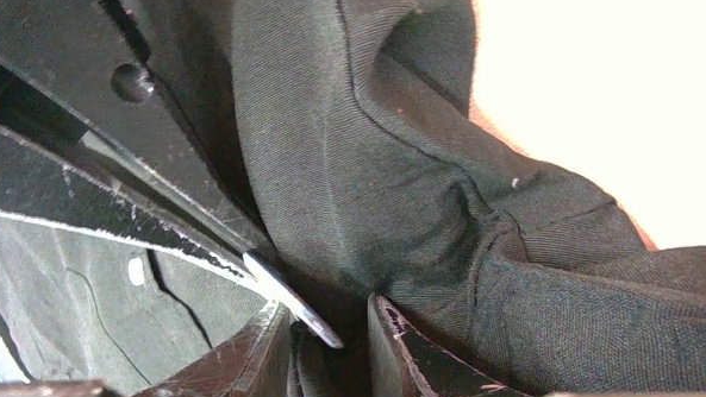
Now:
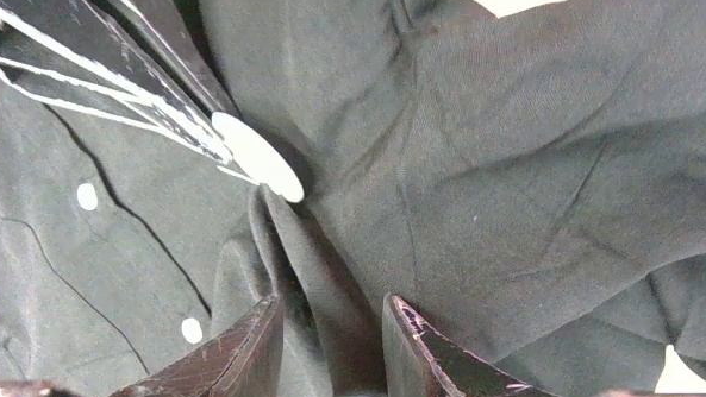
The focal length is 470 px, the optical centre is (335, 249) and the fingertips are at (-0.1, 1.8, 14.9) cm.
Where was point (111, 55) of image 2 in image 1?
[116, 219]
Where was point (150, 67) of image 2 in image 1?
[166, 221]
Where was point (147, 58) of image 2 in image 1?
[161, 213]
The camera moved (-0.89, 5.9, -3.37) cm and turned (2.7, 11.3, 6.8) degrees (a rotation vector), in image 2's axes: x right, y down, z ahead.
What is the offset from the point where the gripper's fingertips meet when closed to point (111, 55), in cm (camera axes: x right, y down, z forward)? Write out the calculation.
In image 1: (116, 219)
Lens distortion: small
Without the rotation = (116, 219) rotated by (-2.7, -11.3, -6.8) degrees = (-11, 274)
Disparity in y = 274 − 55 = 219 px
Pixels from centre = 274 − 249 = 25 px
Depth = (focal length × move down − pixels from centre × move ahead) ÷ disparity = (470 × 5.9 − 25 × (-3.37)) ÷ 219 = (2773 − (-84.25)) ÷ 219 = 2857.25 ÷ 219 = 13.0 cm
Right of the camera ≈ -6.3 cm
Down from the camera ≈ -5.5 cm
Offset = (right, down, depth) − fingertips = (-6.3, -5.5, 13.0) − (-0.1, 1.8, 14.9) = (-6.2, -7.3, -1.9) cm
Would the fingertips close on that exact spot? no
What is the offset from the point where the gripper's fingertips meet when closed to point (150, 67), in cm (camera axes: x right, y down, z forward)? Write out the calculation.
In image 1: (166, 221)
Lens distortion: small
Without the rotation = (166, 221) rotated by (-2.7, -11.3, -6.8) degrees = (51, 270)
Disparity in y = 270 − 67 = 203 px
Pixels from centre = 270 − 249 = 21 px
Depth = (focal length × move down − pixels from centre × move ahead) ÷ disparity = (470 × 5.9 − 21 × (-3.37)) ÷ 203 = (2773 − (-70.77)) ÷ 203 = 2843.77 ÷ 203 = 14.0 cm
Right of the camera = (x − centre x) × depth ÷ focal length = (150 − 335) × 14.0 ÷ 470 = -5.5 cm
Down from the camera = (y − centre y) × depth ÷ focal length = (67 − 249) × 14.0 ÷ 470 = -5.4 cm
Offset = (right, down, depth) − fingertips = (-5.5, -5.4, 14.0) − (-0.1, 1.8, 14.9) = (-5.4, -7.2, -0.9) cm
Would the fingertips close on that exact spot? no
